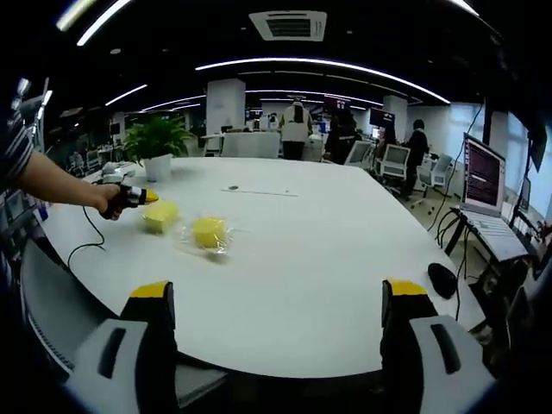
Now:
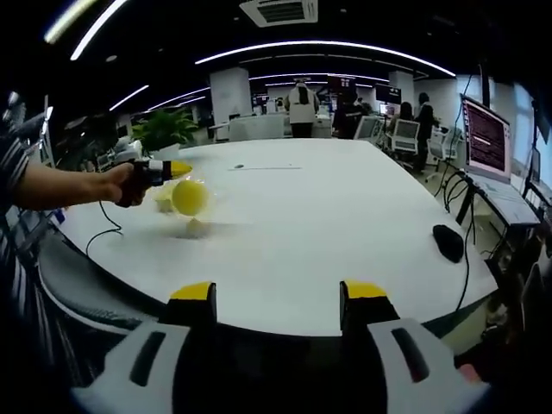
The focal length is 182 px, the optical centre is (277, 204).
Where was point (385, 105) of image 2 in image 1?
[377, 130]
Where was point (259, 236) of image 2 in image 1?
[259, 273]
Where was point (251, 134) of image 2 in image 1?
[243, 150]
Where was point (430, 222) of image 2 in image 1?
[426, 260]
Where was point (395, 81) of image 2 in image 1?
[388, 105]
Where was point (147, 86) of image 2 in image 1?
[145, 86]
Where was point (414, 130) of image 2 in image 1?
[404, 156]
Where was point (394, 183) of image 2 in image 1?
[390, 217]
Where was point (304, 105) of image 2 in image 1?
[297, 124]
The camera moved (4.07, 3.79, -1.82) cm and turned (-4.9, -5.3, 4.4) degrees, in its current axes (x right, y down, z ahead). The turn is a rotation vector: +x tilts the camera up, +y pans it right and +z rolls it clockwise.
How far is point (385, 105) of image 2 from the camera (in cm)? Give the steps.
In image 1: (377, 130)
Lens distortion: too large to triangulate
Estimated depth ~ 254.8 cm
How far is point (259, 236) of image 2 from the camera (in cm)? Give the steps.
In image 1: (259, 273)
Lens distortion: small
Corrected for the turn = (259, 273) rotated by (4.9, 5.3, -4.4) degrees = (281, 256)
Parallax in x = 281 - 259 = 22 px
Pixels from centre = 281 - 277 = 4 px
Depth = (focal length * move right - pixels from centre * move ahead) / parallax = (182 * 4.07 - 4 * (-1.82)) / 22 = (740.74 - (-7.28)) / 22 = 748.02 / 22 = 34.0 cm
